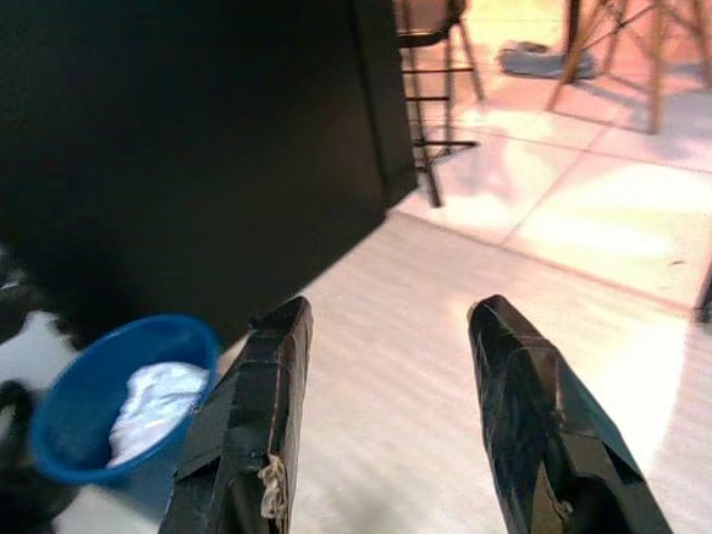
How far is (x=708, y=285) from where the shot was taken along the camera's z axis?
899mm

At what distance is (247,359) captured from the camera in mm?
82

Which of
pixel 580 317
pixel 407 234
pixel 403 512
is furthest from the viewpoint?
pixel 407 234

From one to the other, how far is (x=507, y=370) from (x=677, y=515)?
0.845m

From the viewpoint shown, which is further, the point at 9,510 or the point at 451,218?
the point at 451,218

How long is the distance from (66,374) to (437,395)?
25.22 inches

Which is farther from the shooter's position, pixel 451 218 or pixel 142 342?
pixel 451 218

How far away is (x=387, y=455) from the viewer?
0.872m

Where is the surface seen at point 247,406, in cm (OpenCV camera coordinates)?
(-1.5, 2.0, 7.0)

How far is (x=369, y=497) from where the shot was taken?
32.53 inches

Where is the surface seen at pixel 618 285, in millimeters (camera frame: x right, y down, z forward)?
(542, 38, 1038)

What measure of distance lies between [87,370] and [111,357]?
4.2cm

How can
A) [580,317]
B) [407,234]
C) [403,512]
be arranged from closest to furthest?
[403,512]
[580,317]
[407,234]

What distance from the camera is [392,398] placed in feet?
3.112

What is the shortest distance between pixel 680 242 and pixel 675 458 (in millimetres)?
513

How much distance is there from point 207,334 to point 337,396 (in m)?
0.301

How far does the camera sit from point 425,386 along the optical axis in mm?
955

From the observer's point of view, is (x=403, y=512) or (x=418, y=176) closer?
(x=403, y=512)

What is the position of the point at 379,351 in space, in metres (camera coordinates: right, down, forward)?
(0.047, 0.174, 1.034)

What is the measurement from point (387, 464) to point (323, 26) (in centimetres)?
82.5

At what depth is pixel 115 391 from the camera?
2.801 feet

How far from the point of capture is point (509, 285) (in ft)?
3.599

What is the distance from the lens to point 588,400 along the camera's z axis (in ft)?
0.249
